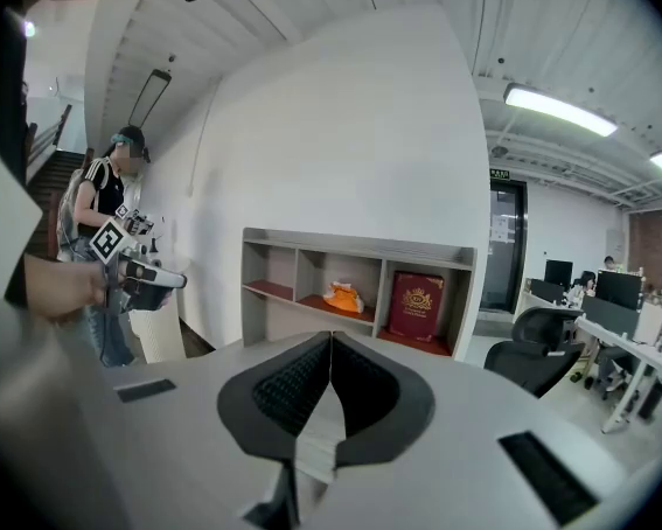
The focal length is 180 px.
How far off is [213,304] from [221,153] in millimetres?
1106

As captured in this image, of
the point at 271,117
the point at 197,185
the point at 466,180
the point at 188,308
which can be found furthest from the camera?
the point at 188,308

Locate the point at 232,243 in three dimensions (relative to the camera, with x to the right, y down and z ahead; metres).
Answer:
(-0.597, -0.124, 0.986)

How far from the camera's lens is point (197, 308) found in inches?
50.51

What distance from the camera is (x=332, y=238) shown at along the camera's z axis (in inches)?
27.67

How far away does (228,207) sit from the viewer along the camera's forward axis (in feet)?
3.24

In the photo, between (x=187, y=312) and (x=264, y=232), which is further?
(x=187, y=312)

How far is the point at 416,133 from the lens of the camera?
1.707 ft

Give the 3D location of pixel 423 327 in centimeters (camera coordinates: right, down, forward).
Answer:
(30.8, 21.5, 54.1)

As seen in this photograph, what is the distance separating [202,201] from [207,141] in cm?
55.8

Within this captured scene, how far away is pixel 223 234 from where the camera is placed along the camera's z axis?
1023mm

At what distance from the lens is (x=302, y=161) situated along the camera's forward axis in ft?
2.40

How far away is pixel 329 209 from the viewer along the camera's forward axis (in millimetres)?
701

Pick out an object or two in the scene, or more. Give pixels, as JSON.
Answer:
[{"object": "shelf", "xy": [354, 255]}]

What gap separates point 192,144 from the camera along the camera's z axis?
4.090 feet

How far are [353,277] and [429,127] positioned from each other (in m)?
0.66

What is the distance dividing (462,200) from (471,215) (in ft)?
0.20

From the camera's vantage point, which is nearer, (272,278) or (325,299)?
(325,299)
